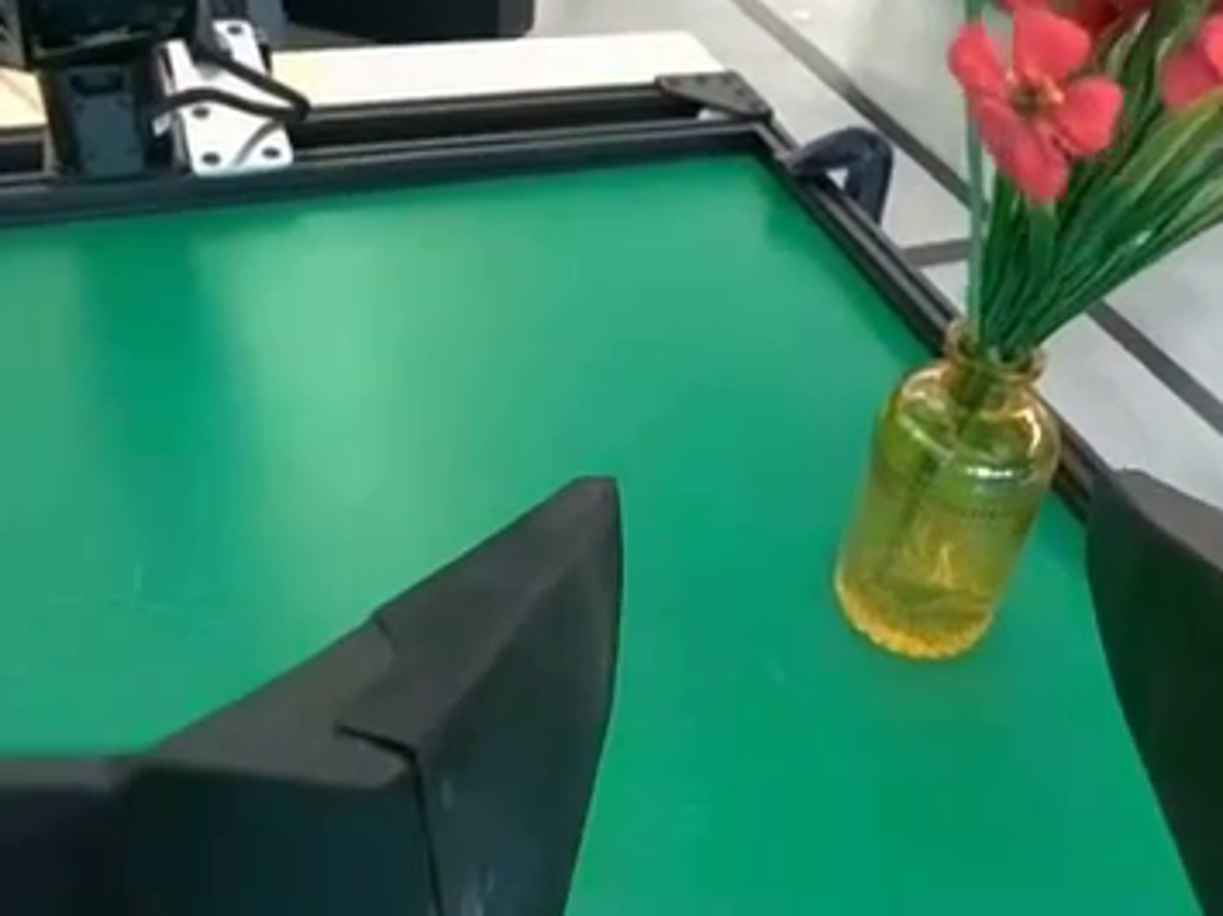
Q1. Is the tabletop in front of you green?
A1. Yes, it is green.

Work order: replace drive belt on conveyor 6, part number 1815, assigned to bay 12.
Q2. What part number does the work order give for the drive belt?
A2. 1815

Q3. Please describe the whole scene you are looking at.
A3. A green tabletop with a dark frame fills most of the view, and a yellow glass bottle holding red flowers with green stems stands on its right side. Your two dark gripper fingers reach in from the bottom and right edges. Some black and white equipment is mounted at the far left edge, with a pale floor beyond the table.

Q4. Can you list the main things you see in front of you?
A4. Glass vase, flowers, table, gripper fingers

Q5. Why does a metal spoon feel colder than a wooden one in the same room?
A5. Metal conducts heat away from your skin faster than wood does.

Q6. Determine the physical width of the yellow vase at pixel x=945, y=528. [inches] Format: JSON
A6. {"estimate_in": 2.4}

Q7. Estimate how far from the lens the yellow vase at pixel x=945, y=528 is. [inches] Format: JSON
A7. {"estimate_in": 15.4}

